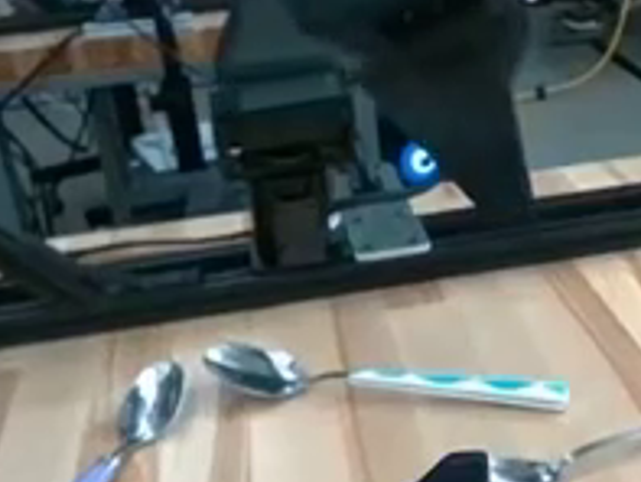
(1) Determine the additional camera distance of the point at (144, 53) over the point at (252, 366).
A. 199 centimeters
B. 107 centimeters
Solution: B.
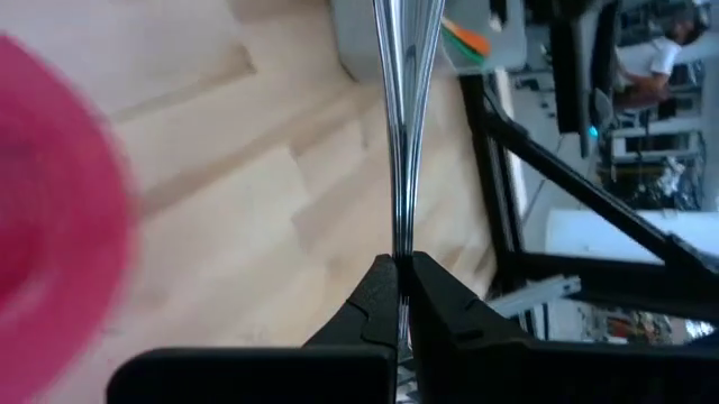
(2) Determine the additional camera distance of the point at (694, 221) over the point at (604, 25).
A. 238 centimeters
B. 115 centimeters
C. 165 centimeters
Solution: A.
